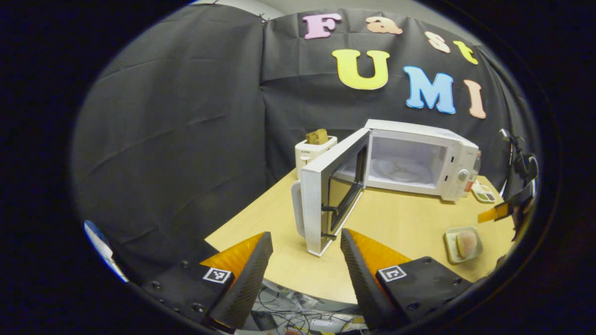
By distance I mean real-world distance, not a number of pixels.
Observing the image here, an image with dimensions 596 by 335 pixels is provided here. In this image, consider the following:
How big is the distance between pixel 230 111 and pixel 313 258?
0.909 meters

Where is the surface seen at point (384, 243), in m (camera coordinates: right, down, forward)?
(0.227, 0.230, 0.326)

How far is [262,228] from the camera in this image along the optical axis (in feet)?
1.446

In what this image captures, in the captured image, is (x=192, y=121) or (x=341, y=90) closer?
(x=192, y=121)

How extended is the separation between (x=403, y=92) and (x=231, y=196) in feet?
4.265

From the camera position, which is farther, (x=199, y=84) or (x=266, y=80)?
(x=266, y=80)

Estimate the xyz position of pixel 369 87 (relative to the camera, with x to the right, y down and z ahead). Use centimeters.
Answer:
(42.9, -55.5, 77.0)

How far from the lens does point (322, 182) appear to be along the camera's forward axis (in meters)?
0.230

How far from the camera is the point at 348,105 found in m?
0.867

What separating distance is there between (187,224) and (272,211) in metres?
0.543

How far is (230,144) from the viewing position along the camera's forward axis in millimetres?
857

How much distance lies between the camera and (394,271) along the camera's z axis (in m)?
0.059

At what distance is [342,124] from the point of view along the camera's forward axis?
929 millimetres

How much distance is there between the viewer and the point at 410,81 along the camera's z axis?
2.109ft

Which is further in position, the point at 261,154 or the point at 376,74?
the point at 261,154

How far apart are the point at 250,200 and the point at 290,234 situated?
27.01 inches

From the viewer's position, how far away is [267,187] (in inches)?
46.26
